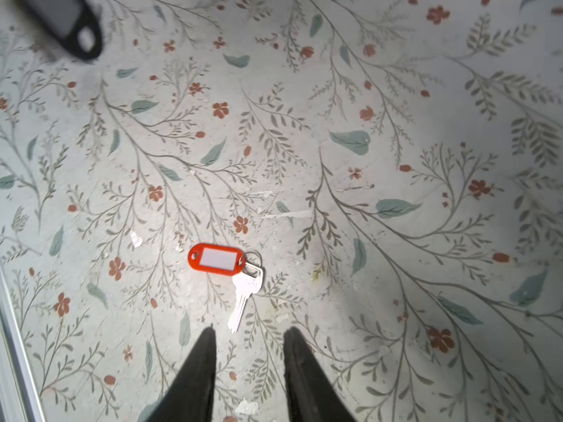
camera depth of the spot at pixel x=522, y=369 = 180 mm
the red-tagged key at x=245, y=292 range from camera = 194 mm
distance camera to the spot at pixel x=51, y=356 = 194 mm
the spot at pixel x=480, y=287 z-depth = 187 mm
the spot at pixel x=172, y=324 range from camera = 193 mm
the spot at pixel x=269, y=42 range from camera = 225 mm
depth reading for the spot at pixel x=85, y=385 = 189 mm
